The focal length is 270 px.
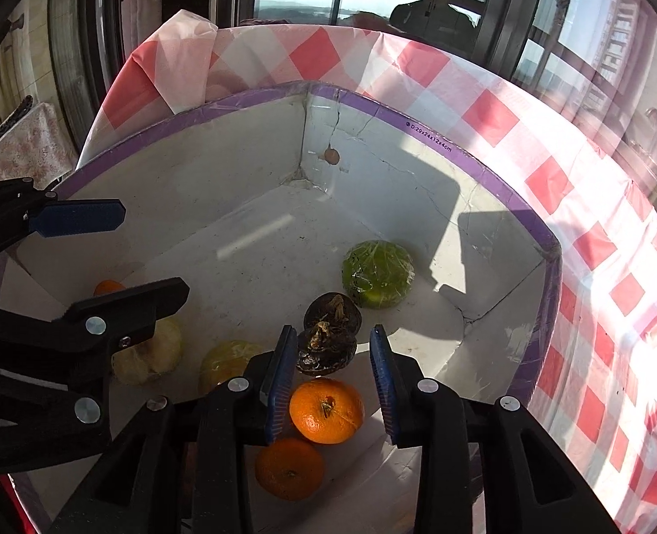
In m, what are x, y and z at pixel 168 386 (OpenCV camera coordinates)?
(-0.119, 0.088, 0.165)

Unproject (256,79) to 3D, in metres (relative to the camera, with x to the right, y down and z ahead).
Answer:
(-0.068, -0.174, 0.206)

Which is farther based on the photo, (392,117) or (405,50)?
(405,50)

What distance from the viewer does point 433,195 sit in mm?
198

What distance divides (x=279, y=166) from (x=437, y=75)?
0.756 ft

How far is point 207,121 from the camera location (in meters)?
0.177

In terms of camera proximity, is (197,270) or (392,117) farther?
(197,270)

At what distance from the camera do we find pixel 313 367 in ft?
0.555

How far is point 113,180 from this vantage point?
0.150m

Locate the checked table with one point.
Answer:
(599,248)

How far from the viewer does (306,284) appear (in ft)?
0.746

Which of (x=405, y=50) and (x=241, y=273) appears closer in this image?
(x=241, y=273)

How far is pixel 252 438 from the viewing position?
0.066 meters

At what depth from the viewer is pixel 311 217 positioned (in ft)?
0.880

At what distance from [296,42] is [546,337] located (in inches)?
12.02

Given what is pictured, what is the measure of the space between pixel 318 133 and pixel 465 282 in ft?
0.629

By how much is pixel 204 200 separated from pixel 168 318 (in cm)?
11.7

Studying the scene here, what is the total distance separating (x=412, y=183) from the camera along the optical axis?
208 millimetres
